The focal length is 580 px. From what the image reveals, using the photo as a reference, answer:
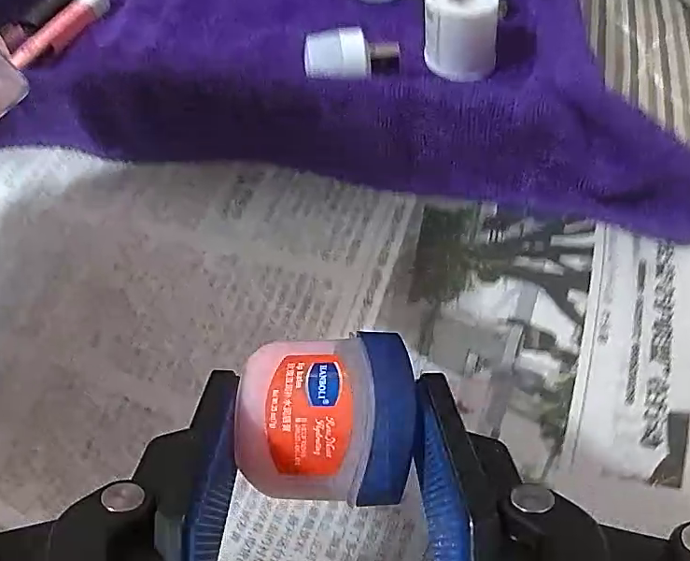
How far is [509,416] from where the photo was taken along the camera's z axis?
146 mm

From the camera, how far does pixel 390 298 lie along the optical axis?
0.554 ft

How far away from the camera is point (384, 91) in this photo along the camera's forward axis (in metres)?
0.163

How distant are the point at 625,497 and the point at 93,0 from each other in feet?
1.056

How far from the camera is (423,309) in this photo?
0.544 feet

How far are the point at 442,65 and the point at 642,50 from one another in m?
0.104

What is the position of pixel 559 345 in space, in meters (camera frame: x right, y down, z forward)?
(0.061, 0.019, 0.155)

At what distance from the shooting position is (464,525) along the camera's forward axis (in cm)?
7.6

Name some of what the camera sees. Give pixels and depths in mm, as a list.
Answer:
- small pink balm jar (320,420): 106 mm
- newspaper (277,261): 180 mm

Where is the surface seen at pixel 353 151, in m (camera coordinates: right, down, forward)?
(0.003, -0.042, 0.182)

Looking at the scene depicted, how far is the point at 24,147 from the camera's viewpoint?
22.5 centimetres

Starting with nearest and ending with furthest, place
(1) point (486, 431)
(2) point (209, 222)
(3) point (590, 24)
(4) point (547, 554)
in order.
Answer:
(4) point (547, 554) → (1) point (486, 431) → (2) point (209, 222) → (3) point (590, 24)

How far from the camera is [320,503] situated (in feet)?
0.455

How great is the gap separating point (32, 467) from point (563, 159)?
7.24 inches

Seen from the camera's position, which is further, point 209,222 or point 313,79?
point 209,222

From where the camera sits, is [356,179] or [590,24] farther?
[590,24]

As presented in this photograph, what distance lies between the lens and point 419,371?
0.156 metres

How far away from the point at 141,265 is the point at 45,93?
0.082 metres
